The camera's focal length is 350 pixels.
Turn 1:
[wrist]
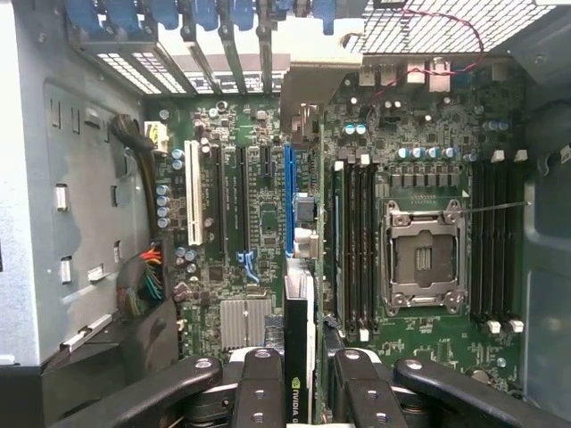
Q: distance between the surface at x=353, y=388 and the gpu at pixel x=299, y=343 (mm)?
That's roughly 38 mm.
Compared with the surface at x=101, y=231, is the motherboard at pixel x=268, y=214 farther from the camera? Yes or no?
yes
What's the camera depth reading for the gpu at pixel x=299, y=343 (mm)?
I'd say 122 mm.
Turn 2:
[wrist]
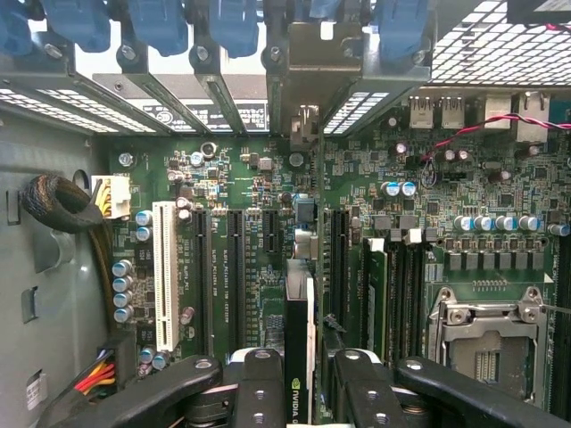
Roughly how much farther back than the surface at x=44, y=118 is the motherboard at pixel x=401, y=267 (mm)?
The gap is 62 mm.
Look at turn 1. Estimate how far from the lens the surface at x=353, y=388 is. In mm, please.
86 mm or so.
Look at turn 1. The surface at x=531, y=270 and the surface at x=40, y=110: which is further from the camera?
It's the surface at x=531, y=270.
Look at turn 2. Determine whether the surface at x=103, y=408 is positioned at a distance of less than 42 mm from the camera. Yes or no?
no
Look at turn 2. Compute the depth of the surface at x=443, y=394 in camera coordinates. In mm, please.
The depth is 89 mm.
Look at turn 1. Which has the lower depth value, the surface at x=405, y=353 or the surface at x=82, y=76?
I'd say the surface at x=82, y=76.
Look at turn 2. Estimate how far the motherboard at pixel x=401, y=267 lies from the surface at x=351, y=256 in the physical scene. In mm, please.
It comes to 30 mm.
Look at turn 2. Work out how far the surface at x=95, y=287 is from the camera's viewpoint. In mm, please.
The depth is 202 mm.
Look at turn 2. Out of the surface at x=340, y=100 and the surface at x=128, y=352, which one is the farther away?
I think the surface at x=128, y=352.
